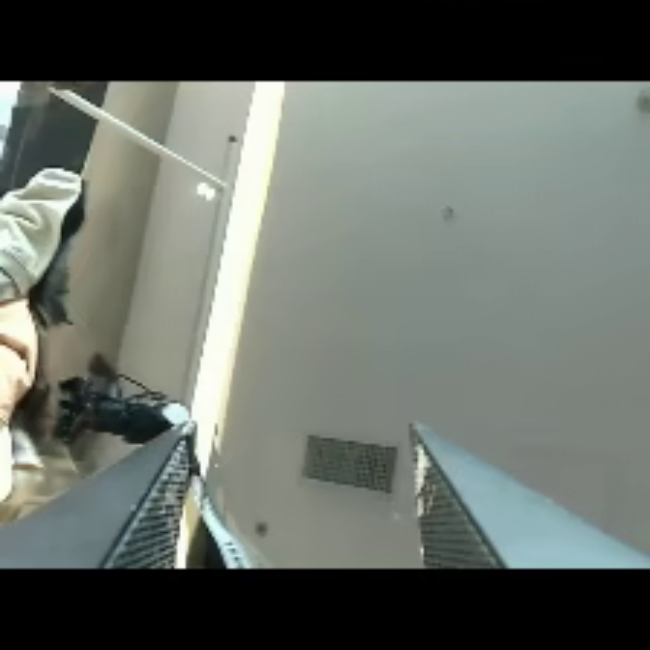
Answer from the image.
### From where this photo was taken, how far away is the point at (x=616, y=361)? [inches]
17.1 in, roughly.

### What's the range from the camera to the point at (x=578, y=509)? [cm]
Roughly 43.5 cm.

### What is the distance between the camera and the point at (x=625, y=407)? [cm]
Estimated at 42.7 cm.

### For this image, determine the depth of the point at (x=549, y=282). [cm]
The camera is 47.8 cm from the point at (x=549, y=282).

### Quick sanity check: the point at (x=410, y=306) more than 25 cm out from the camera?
yes

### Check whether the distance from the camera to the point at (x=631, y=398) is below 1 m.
yes

